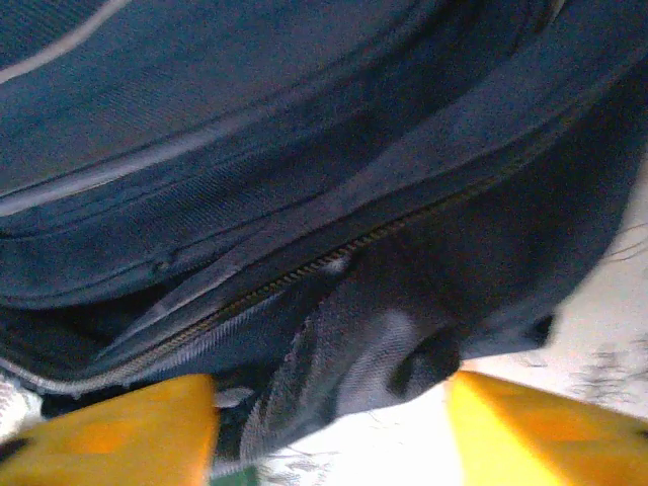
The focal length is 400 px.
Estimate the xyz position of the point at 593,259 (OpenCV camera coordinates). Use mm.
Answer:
(83, 5, 122)

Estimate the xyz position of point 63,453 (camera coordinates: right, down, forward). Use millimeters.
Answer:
(-41, 33, 61)

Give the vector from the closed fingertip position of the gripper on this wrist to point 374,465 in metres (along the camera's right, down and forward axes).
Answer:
(0.017, 0.050, 0.058)

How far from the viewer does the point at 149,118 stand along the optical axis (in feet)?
0.375

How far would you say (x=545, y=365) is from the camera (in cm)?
12.9

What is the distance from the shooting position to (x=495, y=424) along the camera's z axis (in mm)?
69

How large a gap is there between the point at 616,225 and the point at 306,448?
14.0cm

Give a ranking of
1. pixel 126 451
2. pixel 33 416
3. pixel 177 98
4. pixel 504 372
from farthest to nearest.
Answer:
1. pixel 33 416
2. pixel 504 372
3. pixel 177 98
4. pixel 126 451

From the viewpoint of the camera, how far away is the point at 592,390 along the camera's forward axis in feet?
0.403

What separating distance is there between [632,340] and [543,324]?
25mm

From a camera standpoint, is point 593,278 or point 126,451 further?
point 593,278

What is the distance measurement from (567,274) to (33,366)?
17.0 cm

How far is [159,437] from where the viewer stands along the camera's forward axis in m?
0.066

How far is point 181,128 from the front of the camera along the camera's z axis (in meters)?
0.113

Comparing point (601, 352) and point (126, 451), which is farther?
point (601, 352)

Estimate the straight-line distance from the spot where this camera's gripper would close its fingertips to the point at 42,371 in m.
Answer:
0.093

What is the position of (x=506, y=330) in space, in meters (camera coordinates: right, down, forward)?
(0.057, 0.028, 0.125)

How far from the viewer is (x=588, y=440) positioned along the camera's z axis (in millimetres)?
64

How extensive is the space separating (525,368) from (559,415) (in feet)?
0.217

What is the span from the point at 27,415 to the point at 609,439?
0.308 metres

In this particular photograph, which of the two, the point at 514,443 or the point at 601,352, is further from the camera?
the point at 601,352

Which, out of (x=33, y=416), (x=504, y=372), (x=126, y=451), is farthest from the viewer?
(x=33, y=416)

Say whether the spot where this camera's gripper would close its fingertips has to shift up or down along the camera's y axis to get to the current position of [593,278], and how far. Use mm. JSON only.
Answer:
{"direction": "up", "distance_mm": 24}

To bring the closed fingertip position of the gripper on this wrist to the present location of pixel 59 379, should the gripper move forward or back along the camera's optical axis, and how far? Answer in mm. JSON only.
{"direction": "forward", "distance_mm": 25}

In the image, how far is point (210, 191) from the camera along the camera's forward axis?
119mm

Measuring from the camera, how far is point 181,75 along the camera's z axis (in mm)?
112
